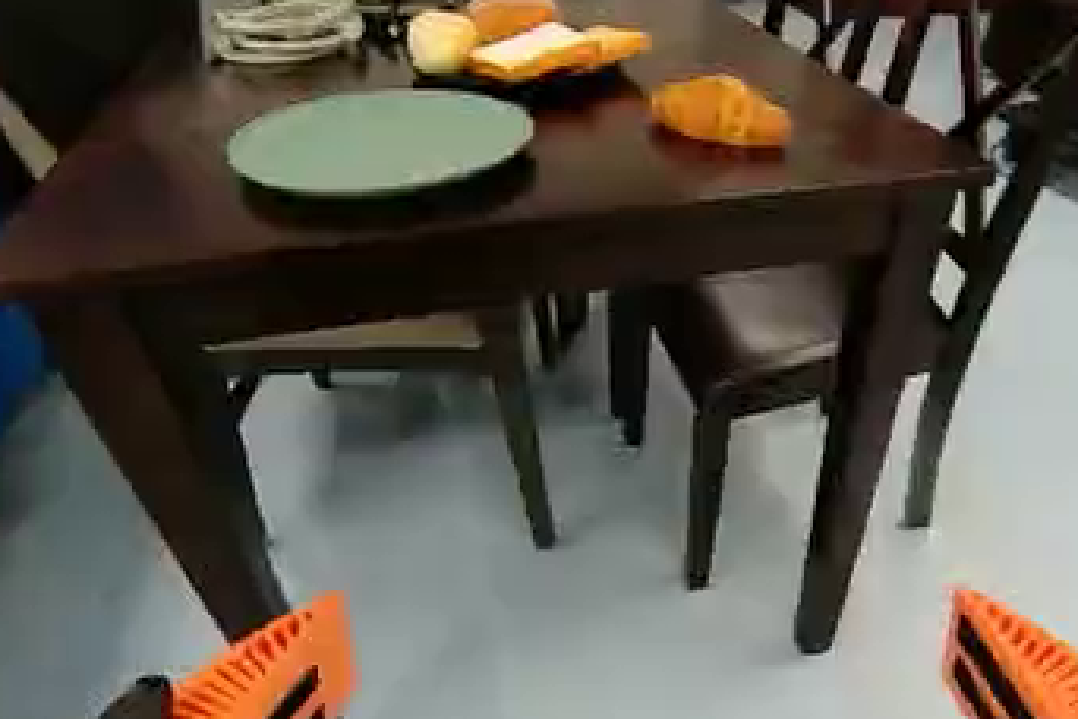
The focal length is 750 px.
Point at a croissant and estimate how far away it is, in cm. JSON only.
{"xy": [723, 108], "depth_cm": 67.1}
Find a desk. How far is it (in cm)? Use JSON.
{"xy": [587, 171], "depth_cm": 63.2}
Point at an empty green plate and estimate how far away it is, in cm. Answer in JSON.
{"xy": [379, 146], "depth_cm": 65.3}
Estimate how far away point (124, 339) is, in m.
0.532
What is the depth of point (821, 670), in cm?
105.6
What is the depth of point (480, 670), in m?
1.045
